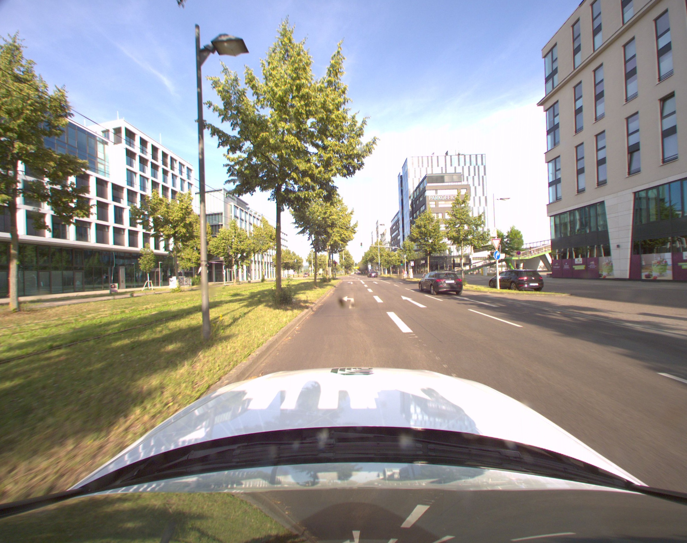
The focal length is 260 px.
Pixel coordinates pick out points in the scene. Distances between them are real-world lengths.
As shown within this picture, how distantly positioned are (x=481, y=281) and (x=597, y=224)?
10930 mm

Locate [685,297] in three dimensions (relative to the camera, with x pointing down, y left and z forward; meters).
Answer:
(1.22, -15.44, 11.77)

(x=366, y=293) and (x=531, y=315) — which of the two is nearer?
(x=531, y=315)

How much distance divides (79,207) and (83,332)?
10821 mm

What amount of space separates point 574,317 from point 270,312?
9681 mm

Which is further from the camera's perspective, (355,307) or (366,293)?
(366,293)

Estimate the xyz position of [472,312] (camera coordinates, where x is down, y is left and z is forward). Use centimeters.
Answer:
(148, -437, 901)

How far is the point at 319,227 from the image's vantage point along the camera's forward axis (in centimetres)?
1889

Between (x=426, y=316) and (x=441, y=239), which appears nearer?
(x=426, y=316)

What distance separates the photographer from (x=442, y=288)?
14.6 metres

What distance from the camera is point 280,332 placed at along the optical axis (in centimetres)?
576

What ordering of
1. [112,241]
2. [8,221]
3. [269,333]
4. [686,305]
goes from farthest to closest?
[112,241] > [8,221] > [686,305] > [269,333]

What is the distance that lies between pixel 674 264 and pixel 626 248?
319 centimetres

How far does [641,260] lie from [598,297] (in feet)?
38.7

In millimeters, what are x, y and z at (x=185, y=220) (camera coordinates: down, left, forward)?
(-3648, 12267, 19348)

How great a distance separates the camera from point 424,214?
29.5 m

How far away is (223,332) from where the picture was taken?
19.3 feet

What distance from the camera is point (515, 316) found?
820cm

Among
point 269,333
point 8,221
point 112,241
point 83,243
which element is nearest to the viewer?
point 269,333

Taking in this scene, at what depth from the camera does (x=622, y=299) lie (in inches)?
477

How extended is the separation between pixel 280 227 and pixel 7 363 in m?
7.70

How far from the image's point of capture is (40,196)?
39.5 feet

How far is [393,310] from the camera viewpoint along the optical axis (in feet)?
32.0
